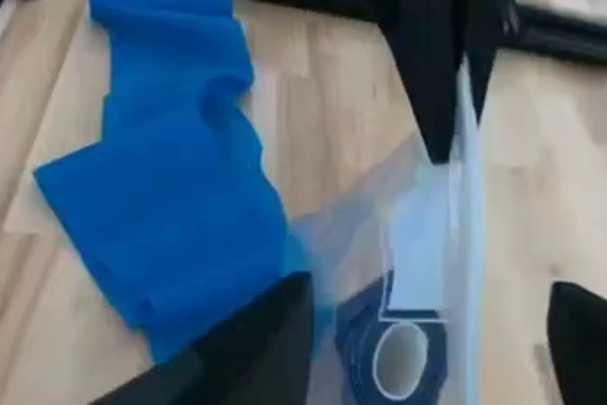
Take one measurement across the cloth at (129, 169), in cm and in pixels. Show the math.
Physical span ≈ 12.9 cm
Opposite edges: (43, 192), (256, 137)
Span in pixels = sqrt((256 - 43)^2 + (192 - 137)^2) = 220 px
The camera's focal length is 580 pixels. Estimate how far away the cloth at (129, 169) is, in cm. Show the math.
Depth = focal length * physical span / span in pixels = 580 * 12.9 / 220 = 34.0 cm
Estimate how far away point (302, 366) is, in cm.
9.2
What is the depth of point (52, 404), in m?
0.26
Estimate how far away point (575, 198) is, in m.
0.47
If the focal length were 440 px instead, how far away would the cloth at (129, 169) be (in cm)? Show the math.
Depth = focal length * physical span / span in pixels = 440 * 12.9 / 220 = 25.8 cm
